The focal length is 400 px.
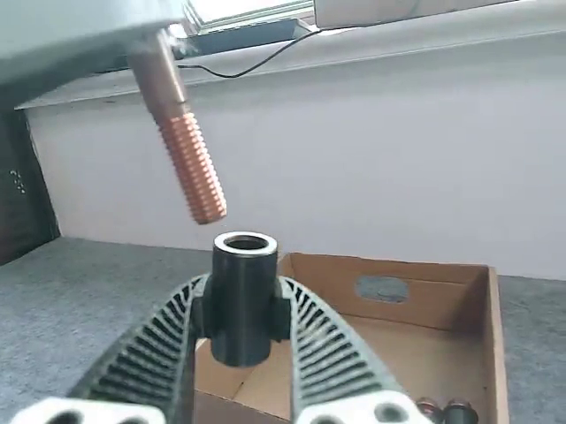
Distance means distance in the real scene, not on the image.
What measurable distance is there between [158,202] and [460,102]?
46.1 cm

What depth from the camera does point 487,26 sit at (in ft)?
1.147

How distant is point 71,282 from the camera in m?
0.558

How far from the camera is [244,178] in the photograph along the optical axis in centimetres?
55.7

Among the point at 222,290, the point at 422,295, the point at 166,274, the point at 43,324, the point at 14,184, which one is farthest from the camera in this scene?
the point at 14,184

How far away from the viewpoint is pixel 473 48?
0.380 m

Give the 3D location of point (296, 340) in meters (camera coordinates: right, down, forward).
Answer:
(0.002, 0.031, 0.097)

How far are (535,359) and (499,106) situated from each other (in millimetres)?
232

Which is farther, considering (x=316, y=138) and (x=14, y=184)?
(x=14, y=184)

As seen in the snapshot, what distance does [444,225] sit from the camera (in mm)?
455

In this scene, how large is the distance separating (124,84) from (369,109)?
341mm

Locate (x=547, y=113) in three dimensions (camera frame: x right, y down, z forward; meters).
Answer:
(0.240, -0.092, 0.373)

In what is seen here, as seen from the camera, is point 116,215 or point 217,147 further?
point 116,215

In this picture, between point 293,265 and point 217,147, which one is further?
point 217,147

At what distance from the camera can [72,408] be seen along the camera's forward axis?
7.2 cm

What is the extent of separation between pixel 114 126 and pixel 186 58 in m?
0.204

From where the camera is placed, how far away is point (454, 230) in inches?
17.82

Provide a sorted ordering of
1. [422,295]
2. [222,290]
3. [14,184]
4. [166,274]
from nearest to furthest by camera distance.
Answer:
1. [222,290]
2. [422,295]
3. [166,274]
4. [14,184]

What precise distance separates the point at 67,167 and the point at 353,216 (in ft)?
1.700

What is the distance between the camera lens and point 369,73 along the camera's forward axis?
0.434 m

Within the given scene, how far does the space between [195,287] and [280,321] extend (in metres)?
0.027

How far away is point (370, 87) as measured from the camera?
438 millimetres

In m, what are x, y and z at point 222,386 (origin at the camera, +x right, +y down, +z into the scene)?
(-0.051, 0.130, 0.299)
